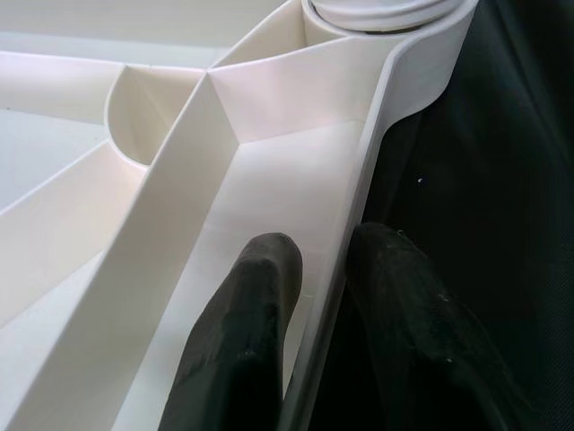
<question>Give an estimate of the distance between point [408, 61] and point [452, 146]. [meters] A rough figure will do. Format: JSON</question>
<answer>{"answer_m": 0.04}</answer>
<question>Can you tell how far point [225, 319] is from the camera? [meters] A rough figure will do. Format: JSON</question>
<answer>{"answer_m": 0.06}</answer>
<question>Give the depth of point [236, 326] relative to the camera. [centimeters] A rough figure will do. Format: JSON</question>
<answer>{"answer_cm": 6}</answer>
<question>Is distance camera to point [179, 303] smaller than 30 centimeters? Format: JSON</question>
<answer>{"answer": true}</answer>
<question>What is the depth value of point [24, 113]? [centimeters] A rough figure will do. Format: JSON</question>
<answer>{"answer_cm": 21}</answer>
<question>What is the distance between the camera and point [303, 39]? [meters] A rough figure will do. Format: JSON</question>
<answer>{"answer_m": 0.17}</answer>
